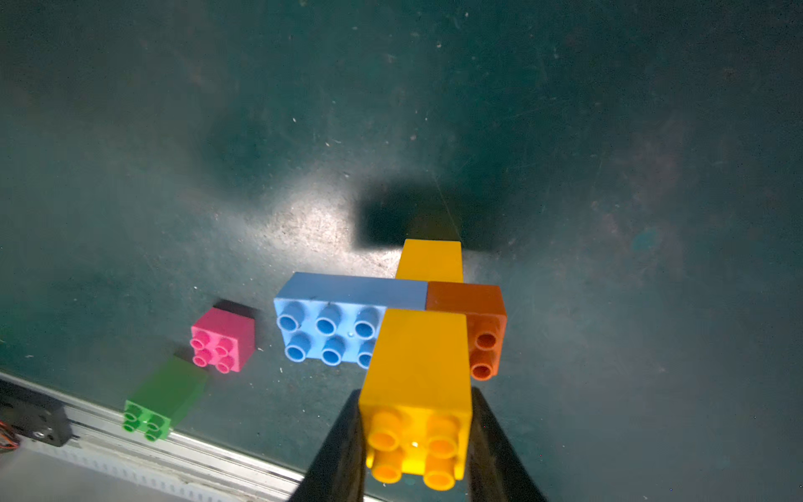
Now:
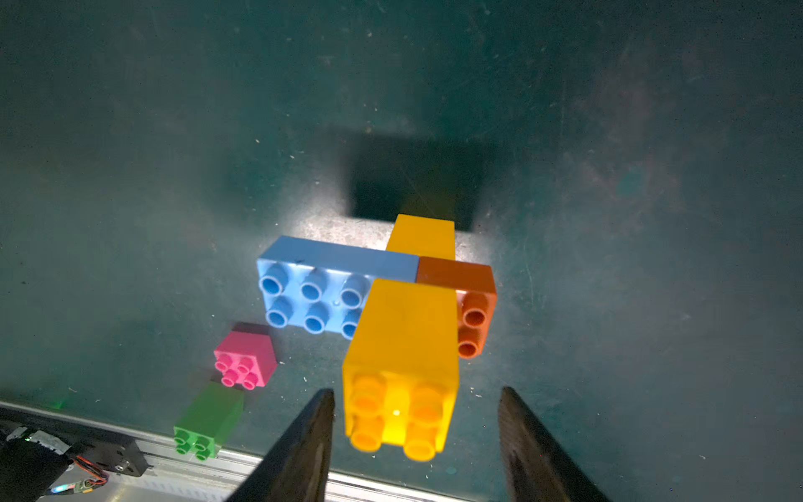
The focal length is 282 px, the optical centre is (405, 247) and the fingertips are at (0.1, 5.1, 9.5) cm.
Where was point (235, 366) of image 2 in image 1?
[212, 346]
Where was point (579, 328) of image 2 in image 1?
[566, 364]
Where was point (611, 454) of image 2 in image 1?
[565, 482]
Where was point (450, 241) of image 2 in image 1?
[457, 263]
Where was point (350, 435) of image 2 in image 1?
[371, 467]
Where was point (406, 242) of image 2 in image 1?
[414, 267]
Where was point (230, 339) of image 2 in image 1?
[210, 316]
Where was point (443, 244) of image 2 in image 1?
[451, 267]
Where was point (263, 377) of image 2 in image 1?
[239, 362]
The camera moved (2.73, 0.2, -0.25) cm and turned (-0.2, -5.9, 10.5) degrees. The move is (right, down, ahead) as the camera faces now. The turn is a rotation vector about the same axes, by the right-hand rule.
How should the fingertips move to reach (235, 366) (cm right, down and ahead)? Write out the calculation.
In image 1: (212, 346)
Lens distortion: small
Without the rotation = (212, 346) rotated by (0.2, 5.9, -10.5) degrees = (271, 368)
Parallax in x = 271 - 235 = 36 px
Pixels from centre = 271 - 405 = -134 px
Depth = (focal length * move right - pixels from centre * move ahead) / parallax = (282 * 2.73 - (-134) * (-0.25)) / 36 = (769.86 - 33.5) / 36 = 736.36 / 36 = 20.5 cm
Right of the camera ~ -12.5 cm
Down from the camera ~ 8.1 cm
Offset = (right, down, depth) - fingertips = (-12.5, 8.1, 20.5) - (0.1, 5.1, 9.5) = (-12.6, 3.0, 11.0) cm
Between the fingers? no
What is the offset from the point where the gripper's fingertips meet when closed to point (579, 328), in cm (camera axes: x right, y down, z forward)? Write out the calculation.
In image 1: (566, 364)
Lens distortion: small
Without the rotation = (566, 364) rotated by (0.2, 5.9, -10.5) degrees = (627, 335)
Parallax in x = 627 - 579 = 48 px
Pixels from centre = 627 - 405 = 222 px
Depth = (focal length * move right - pixels from centre * move ahead) / parallax = (282 * 2.73 - 222 * (-0.25)) / 48 = (769.86 - (-55.5)) / 48 = 825.36 / 48 = 17.2 cm
Right of the camera ~ 10.6 cm
Down from the camera ~ 4.6 cm
Offset = (right, down, depth) - fingertips = (10.6, 4.6, 17.2) - (0.1, 5.1, 9.5) = (10.5, -0.5, 7.7) cm
Between the fingers? no
